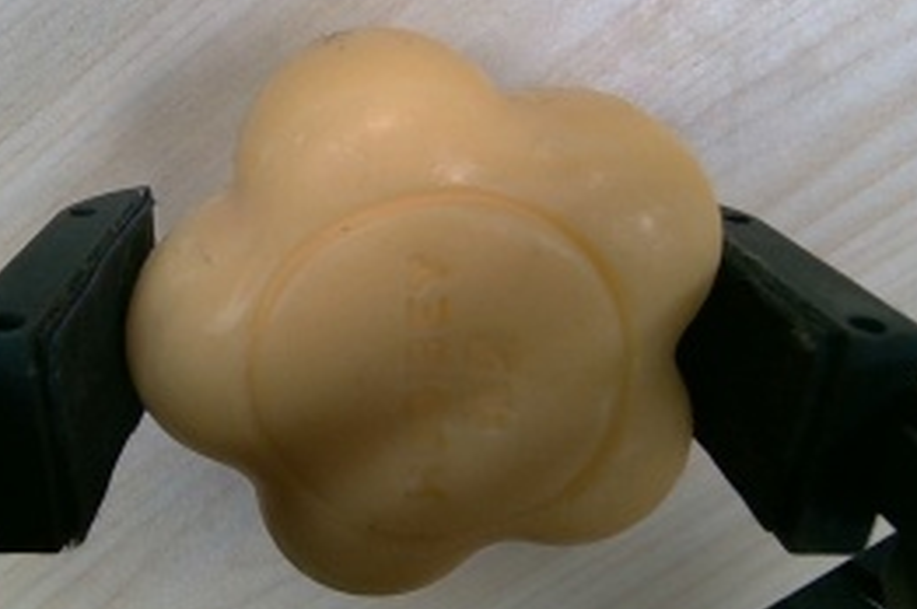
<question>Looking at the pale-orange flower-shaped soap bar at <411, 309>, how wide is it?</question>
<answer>6.1 cm</answer>
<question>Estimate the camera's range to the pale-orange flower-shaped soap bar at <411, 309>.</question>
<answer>7.3 cm</answer>
